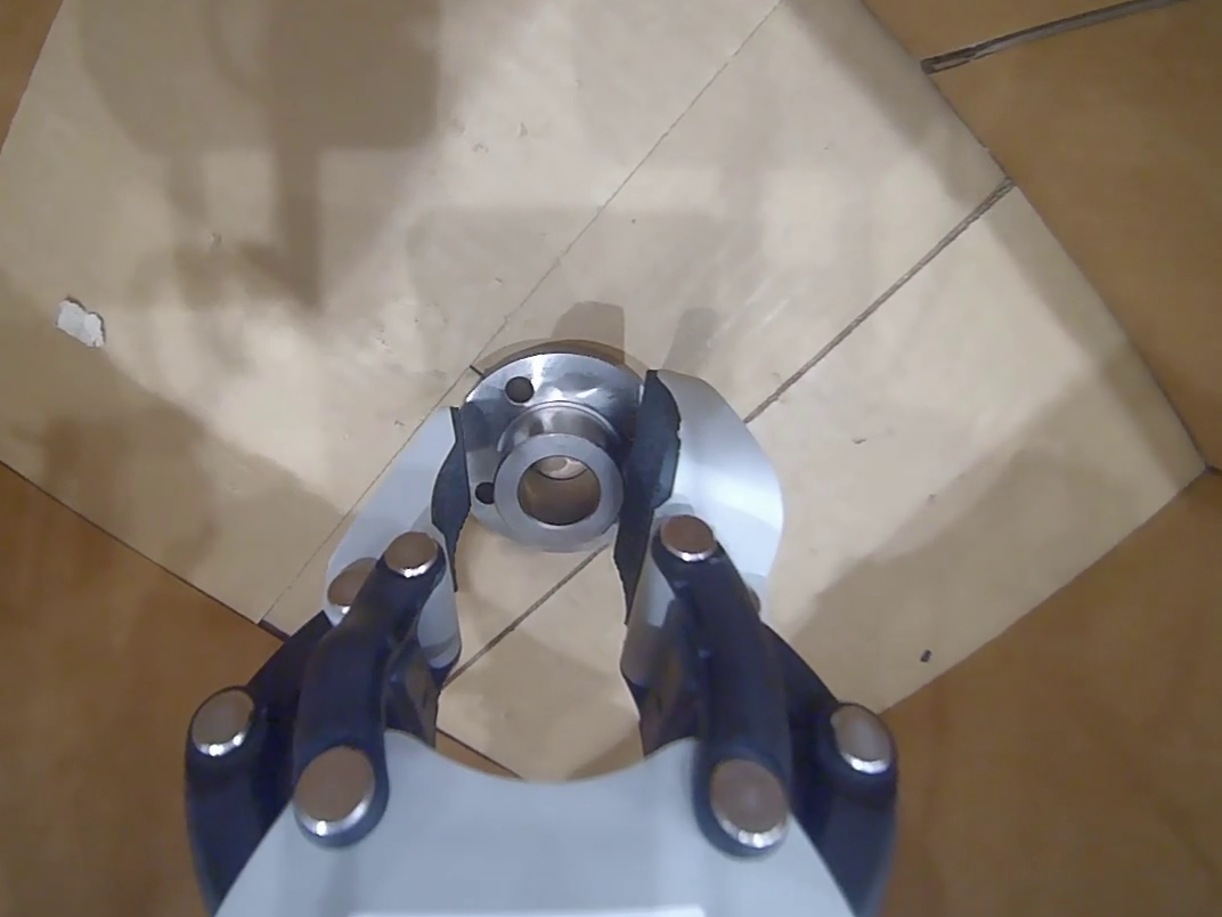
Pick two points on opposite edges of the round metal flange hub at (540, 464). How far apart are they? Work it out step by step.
Real span ≈ 4.8 cm
Endpoints: (527, 546), (560, 349)
Span in the image = sqrt((560 - 527)^2 + (546 - 349)^2) = 200 px
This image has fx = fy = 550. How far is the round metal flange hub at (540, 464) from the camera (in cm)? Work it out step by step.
Depth = focal length * real span / span in the image = 550 * 4.8 / 200 = 13.2 cm
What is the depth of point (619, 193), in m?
0.115
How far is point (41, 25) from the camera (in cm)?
10.5
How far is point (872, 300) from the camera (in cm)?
12.0
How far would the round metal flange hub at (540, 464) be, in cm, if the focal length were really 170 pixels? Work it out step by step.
Depth = focal length * real span / span in the image = 170 * 4.8 / 200 = 4.1 cm
